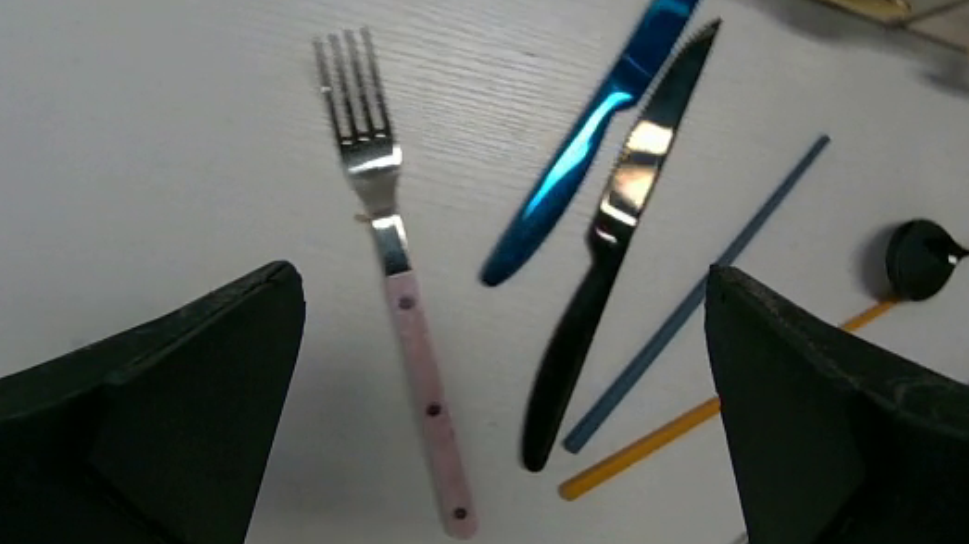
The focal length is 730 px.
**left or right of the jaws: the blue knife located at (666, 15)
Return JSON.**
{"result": "right"}

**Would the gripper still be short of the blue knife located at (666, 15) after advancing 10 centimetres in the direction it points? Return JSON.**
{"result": true}

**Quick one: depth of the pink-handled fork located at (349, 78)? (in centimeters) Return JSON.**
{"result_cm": 30.5}

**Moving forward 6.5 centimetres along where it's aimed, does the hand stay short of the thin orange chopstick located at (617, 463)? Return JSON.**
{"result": false}

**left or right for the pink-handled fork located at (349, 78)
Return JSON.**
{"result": "left"}

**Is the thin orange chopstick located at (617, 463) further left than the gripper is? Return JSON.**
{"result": false}

